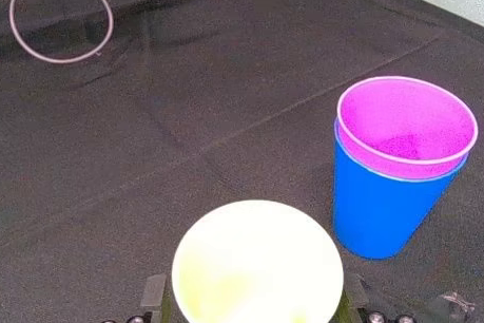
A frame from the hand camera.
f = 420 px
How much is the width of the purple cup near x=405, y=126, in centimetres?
6.2 centimetres.
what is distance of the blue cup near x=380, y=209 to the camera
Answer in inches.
8.1 inches.
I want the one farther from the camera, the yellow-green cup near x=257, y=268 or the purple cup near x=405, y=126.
The purple cup.
